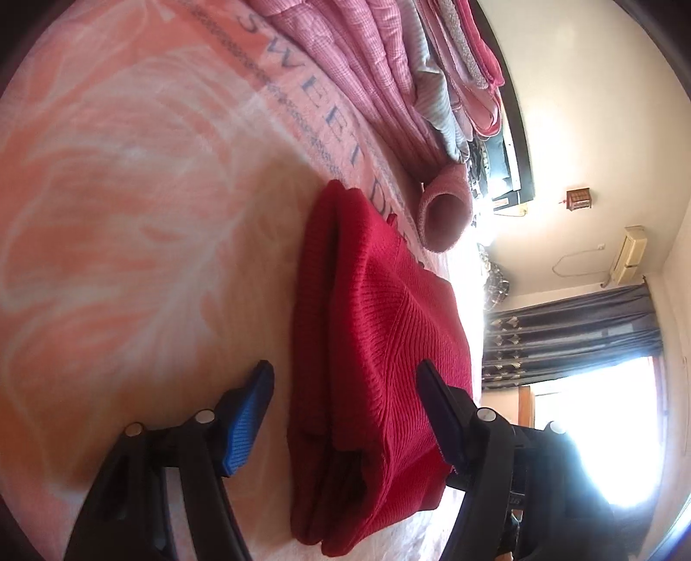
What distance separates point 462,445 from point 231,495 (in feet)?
0.307

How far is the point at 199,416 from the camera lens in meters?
0.072

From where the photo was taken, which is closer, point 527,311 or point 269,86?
point 269,86

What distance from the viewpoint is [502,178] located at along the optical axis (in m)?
1.451

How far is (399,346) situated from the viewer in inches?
6.18

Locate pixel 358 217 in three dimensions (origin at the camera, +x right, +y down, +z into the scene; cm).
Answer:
(0.8, -4.5, 15.3)

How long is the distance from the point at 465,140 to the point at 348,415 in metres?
0.402

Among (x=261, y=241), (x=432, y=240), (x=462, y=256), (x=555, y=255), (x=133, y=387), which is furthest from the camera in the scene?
(x=555, y=255)

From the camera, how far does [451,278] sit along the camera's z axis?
1.876 feet

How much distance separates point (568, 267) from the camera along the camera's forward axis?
2.083 metres

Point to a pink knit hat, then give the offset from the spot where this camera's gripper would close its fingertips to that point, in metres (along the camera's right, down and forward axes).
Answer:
(445, 212), offset (0.144, -0.151, 0.217)

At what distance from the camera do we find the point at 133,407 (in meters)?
0.059

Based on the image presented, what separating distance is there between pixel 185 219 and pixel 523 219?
7.955ft

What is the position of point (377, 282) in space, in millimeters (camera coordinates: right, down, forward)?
(20, -6, 160)

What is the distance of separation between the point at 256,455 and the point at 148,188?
0.390ft

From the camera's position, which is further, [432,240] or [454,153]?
[432,240]

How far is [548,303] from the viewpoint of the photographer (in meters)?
2.364

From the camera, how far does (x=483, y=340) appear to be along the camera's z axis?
268.3cm
